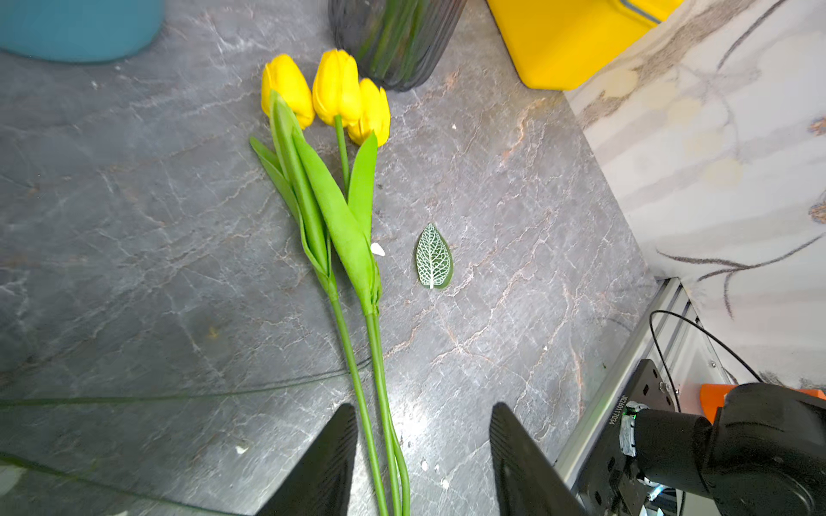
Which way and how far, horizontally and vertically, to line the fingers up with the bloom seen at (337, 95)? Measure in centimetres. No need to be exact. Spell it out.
five centimetres to the left / nine centimetres up
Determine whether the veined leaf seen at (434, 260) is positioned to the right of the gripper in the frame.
yes
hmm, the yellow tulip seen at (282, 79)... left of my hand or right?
left
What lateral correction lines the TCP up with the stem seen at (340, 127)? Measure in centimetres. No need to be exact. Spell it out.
five centimetres to the left
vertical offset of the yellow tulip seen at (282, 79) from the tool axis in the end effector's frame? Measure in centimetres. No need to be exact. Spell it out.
ten centimetres up
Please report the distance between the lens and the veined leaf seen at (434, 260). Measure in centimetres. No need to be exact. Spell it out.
twenty-four centimetres
